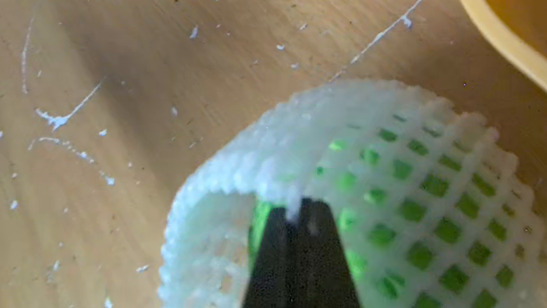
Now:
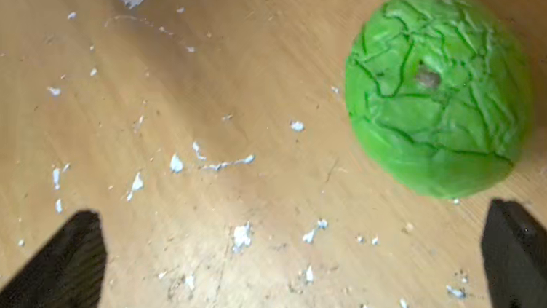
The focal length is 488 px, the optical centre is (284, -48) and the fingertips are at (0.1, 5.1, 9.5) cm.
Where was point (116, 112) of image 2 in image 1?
[32, 255]
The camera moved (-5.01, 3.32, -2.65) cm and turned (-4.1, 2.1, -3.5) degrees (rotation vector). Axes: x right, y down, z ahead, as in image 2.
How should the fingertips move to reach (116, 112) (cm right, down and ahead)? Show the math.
Match in image 1: (32, 255)
Lens distortion: small
Corrected for the turn = (32, 255) rotated by (4.1, -2.1, 3.5) degrees = (3, 198)
Parallax in x = 3 − 116 = -113 px
Pixels from centre = 3 − 284 = -281 px
Depth = (focal length × move right − pixels from centre × move ahead) ÷ parallax = (488 × (-5.01) − (-281) × (-2.65)) ÷ (-113) = (-2444.88 − 744.65) ÷ (-113) = -3189.53 ÷ (-113) = 28.2 cm
Right of the camera ≈ -9.8 cm
Down from the camera ≈ 8.6 cm
From the fingertips = (right, down, depth) − fingertips = (-9.8, 8.6, 28.2) − (0.1, 5.1, 9.5) = (-9.9, 3.5, 18.7) cm
Between the fingers? no
